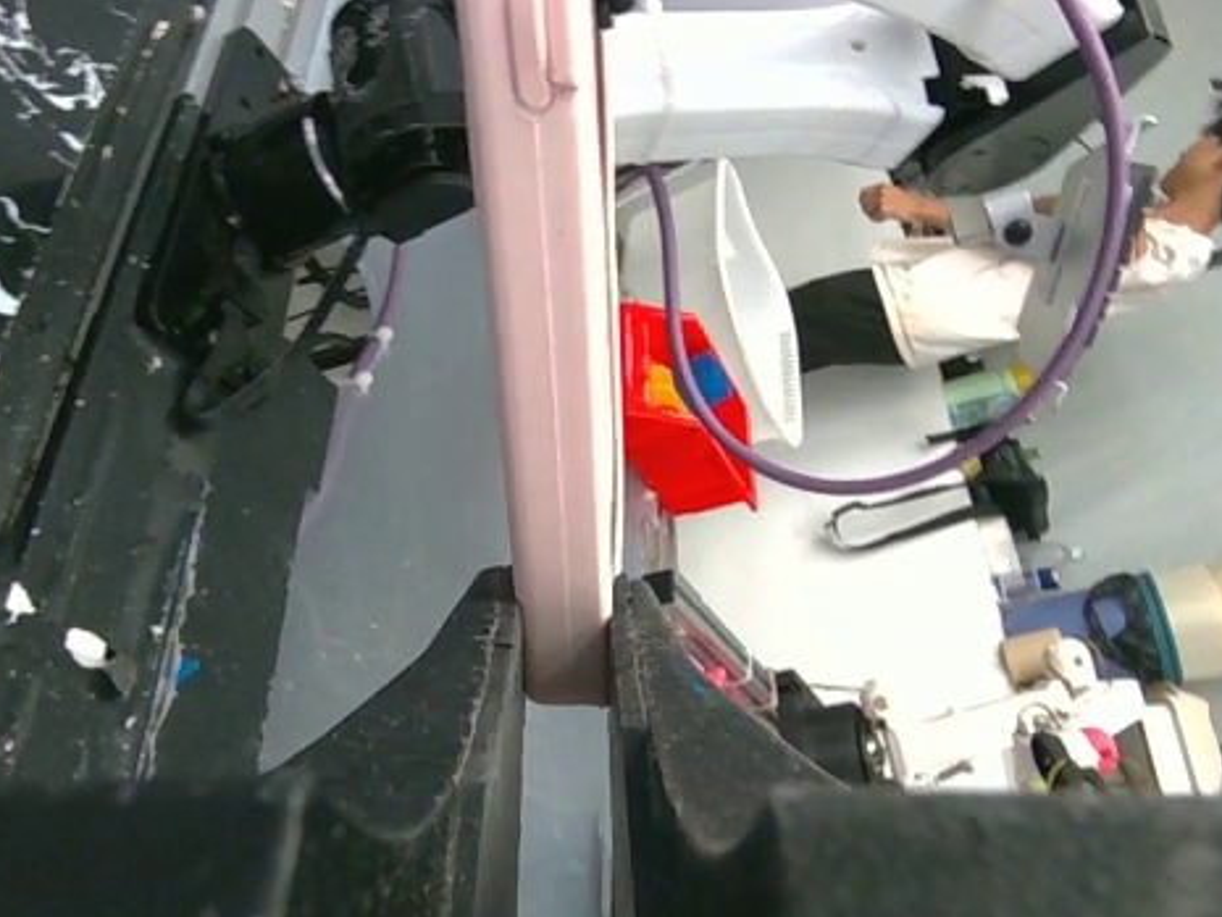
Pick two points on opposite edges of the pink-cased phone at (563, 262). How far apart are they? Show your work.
Actual size ~ 1.3 cm
Edge pixels: (489, 270), (612, 257)
Size in the image = sqrt((612 - 489)**2 + (270 - 257)**2) = 124 px
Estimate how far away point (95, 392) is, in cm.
38.0
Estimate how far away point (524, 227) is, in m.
0.104
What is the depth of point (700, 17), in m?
0.431
